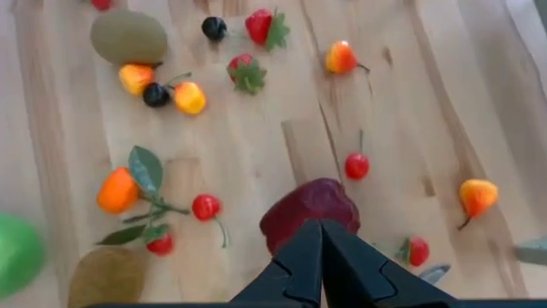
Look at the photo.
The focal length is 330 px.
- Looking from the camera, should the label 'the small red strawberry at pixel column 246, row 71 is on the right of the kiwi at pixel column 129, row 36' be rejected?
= no
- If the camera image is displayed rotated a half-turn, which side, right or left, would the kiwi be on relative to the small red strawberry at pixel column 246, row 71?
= right
